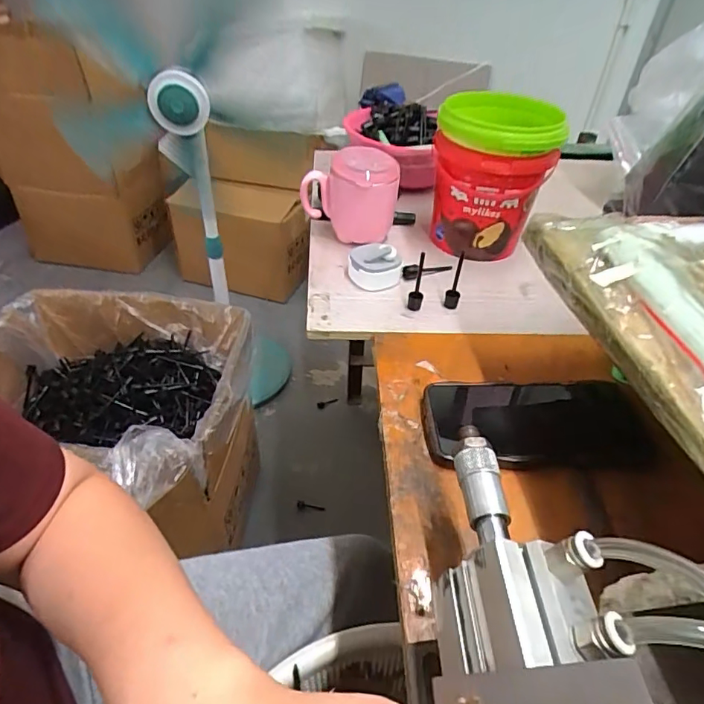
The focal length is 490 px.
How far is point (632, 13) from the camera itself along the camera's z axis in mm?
1383

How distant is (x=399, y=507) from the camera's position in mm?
332

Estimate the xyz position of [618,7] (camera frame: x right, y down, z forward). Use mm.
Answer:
(707, -916, 1306)

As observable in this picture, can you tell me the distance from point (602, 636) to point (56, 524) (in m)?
0.271

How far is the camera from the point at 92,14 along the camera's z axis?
2.707 feet

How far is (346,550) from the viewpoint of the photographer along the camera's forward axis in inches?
19.96

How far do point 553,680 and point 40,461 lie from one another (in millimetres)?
264

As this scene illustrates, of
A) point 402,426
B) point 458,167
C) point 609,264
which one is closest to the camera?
point 609,264

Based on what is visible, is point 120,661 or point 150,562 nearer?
point 120,661

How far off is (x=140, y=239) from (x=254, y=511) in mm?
1190

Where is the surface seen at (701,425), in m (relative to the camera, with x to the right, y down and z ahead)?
(0.152, 0.032, 0.214)

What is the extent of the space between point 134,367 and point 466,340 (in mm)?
673

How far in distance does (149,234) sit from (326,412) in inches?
40.03

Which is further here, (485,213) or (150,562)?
(485,213)

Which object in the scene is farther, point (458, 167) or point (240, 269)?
point (240, 269)

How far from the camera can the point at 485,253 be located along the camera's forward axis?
0.571 m

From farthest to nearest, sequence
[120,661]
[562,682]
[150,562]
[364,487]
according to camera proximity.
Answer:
[364,487], [150,562], [120,661], [562,682]

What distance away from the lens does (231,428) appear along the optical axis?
29.36 inches

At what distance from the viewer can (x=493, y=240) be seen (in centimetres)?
55.6

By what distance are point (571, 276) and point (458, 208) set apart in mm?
254

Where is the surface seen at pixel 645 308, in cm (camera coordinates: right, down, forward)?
(16.3, -2.4, 27.4)

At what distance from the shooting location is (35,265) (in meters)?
1.843

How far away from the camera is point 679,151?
41.4cm
